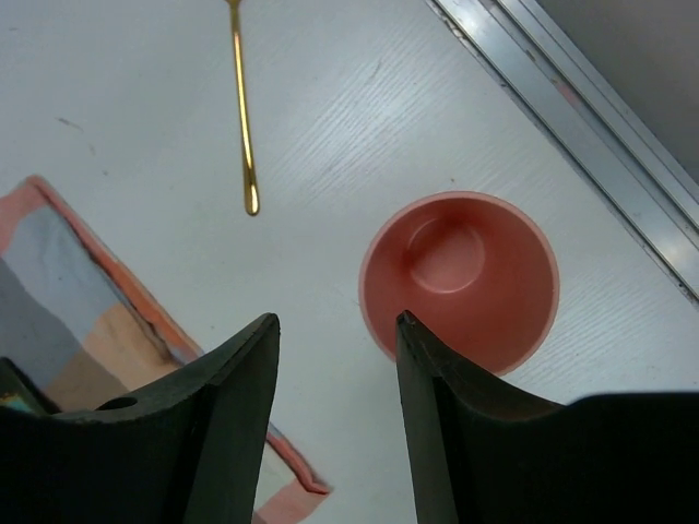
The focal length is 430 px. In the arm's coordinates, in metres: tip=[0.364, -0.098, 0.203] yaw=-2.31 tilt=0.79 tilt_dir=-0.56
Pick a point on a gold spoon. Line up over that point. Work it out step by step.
Gold spoon: pixel (248, 164)
Going straight down, the gripper lands at: (359, 297)
Gap right in the picture ≈ -0.107 m
Gap up in the picture ≈ 0.080 m
Picture right, in the arm's axes = (cos(yaw), sin(yaw)) = (cos(-2.31), sin(-2.31)) = (-0.674, -0.739)
Picture up, in the arm's axes = (-sin(yaw), cos(yaw)) = (0.739, -0.674)
Move = gap right × picture right + gap up × picture up = -0.107 × (-0.674, -0.739) + 0.080 × (0.739, -0.674) = (0.131, 0.025) m
Target = tip + move = (0.364, -0.098) + (0.131, 0.025) = (0.495, -0.073) m
Length of the move = √(0.131² + 0.025²) = 0.133 m
Lined up already (within 0.02 m)? 0.133 ≥ 0.02, so no
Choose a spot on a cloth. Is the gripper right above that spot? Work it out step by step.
Cloth: pixel (85, 332)
Going straight down, the gripper lands at: (359, 297)
Gap right in the picture ≈ -0.252 m
Gap up in the picture ≈ -0.053 m
Picture right, in the arm's axes = (cos(yaw), sin(yaw)) = (cos(-2.31), sin(-2.31)) = (-0.674, -0.739)
Picture up, in the arm's axes = (-sin(yaw), cos(yaw)) = (0.739, -0.674)
Move = gap right × picture right + gap up × picture up = -0.252 × (-0.674, -0.739) + (-0.053) × (0.739, -0.674) = (0.131, 0.222) m
Target = tip + move = (0.364, -0.098) + (0.131, 0.222) = (0.495, 0.124) m
Length of the move = √(0.131² + 0.222²) = 0.258 m
Lined up (within 0.02 m)? 0.258 ≥ 0.02, so no
